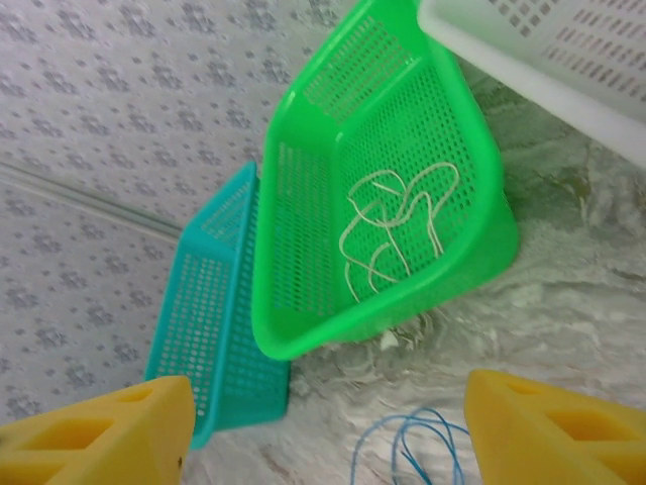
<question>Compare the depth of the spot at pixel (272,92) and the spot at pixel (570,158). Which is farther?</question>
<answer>It's the spot at pixel (272,92).</answer>
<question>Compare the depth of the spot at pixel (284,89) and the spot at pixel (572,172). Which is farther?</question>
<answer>It's the spot at pixel (284,89).</answer>
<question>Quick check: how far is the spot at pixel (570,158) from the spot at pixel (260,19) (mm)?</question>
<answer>My estimate is 449 mm.</answer>
